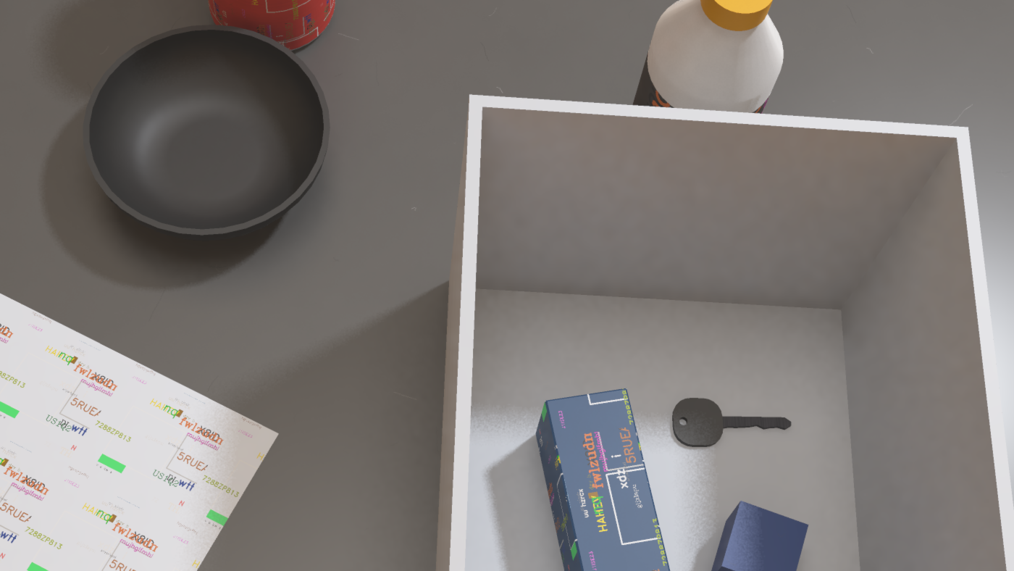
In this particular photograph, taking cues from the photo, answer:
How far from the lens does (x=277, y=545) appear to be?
69.4 cm

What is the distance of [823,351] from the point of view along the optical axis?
0.754 m

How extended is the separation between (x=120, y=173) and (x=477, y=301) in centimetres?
18.5

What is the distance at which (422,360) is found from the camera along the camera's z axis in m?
0.738

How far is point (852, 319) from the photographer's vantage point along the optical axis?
0.743 m

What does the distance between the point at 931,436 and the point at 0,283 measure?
1.424 feet

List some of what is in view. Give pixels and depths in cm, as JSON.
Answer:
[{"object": "key", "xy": [713, 422], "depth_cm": 73.0}]

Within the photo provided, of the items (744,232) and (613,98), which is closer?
(744,232)

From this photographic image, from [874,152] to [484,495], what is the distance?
235mm

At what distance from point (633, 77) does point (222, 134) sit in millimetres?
217

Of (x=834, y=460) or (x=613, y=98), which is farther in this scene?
(x=613, y=98)

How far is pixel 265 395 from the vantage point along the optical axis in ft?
2.375

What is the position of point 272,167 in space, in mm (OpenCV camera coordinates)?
(-117, -59, 771)

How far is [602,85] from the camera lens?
812 mm

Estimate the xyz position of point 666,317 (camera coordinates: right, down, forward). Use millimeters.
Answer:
(78, 15, 755)

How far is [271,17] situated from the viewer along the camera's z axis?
0.770 metres

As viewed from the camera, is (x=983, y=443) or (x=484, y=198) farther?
(x=484, y=198)

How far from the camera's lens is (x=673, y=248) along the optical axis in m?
0.708
